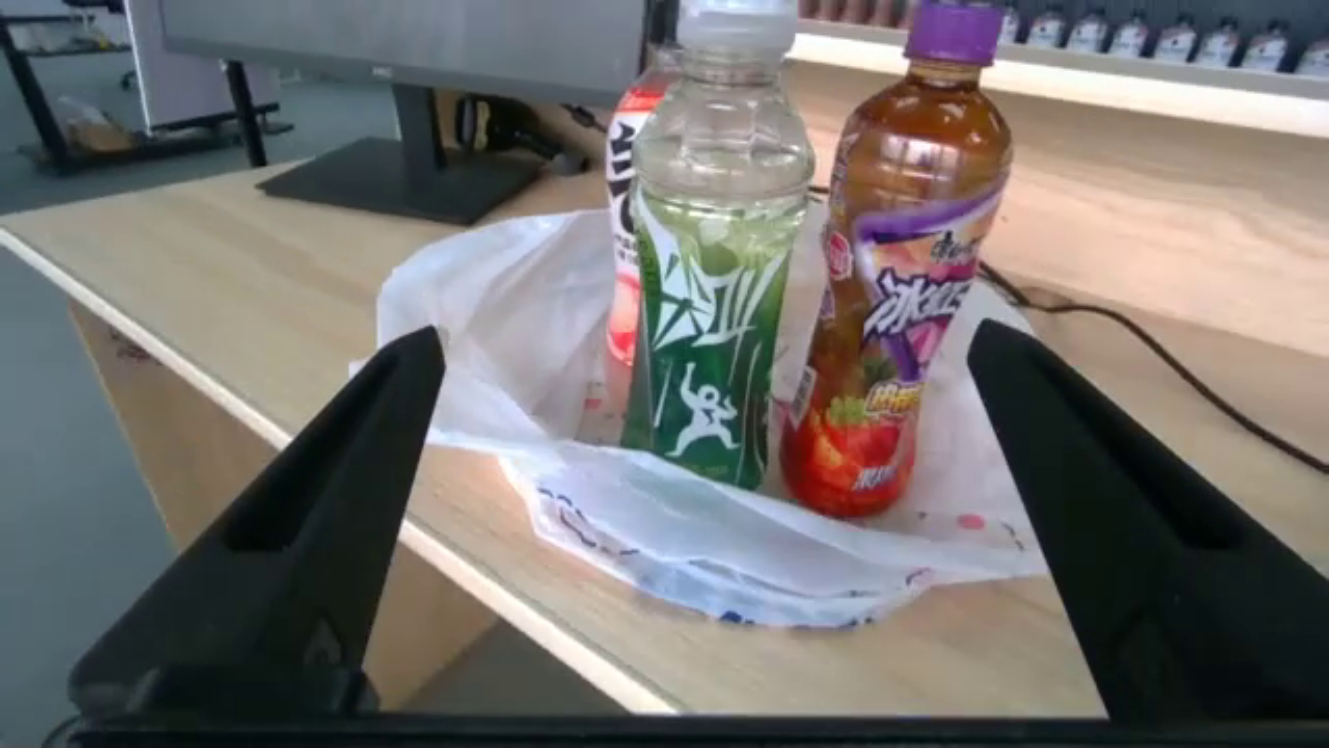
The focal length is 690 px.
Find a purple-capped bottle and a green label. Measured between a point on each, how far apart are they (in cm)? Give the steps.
Purple-capped bottle: at (925, 142), depth ≈ 21.7 cm
Green label: at (713, 250), depth ≈ 22.1 cm
Offset in the image plane ≈ 7.5 cm
Depth offset = 22.1 - 21.7 = 0.4 cm
Straight-line distance = sqrt(offset in the image plane^2 + depth offset^2) = sqrt(7.5^2 + 0.4^2) = 7.5 cm
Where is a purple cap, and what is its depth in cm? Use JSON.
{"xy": [952, 30], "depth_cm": 21.2}
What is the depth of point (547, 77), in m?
0.59
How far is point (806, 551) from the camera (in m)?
0.25
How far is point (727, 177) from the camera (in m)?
0.21
